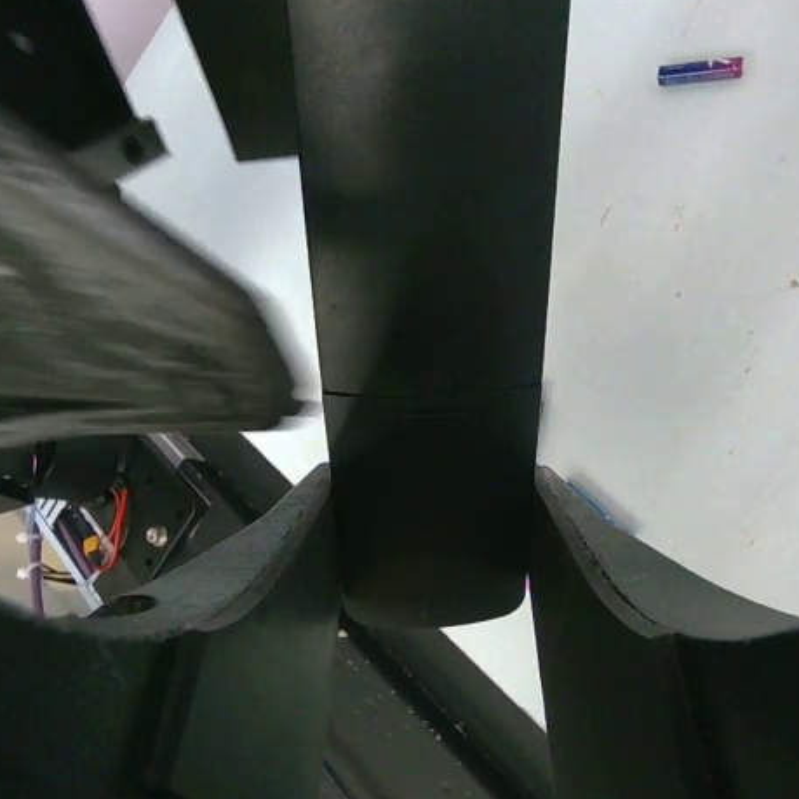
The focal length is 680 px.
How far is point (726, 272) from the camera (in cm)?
34.1
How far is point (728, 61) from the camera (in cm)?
35.7
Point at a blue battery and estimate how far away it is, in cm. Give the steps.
Location: (709, 68)
Edges: (658, 76), (742, 67)
Span in pixels = sqrt((742 - 658)^2 + (76 - 67)^2) = 84 px
Actual span: about 4.3 cm
Depth = focal length * actual span / span in pixels = 680 * 4.3 / 84 = 34.8 cm
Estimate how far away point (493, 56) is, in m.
0.09
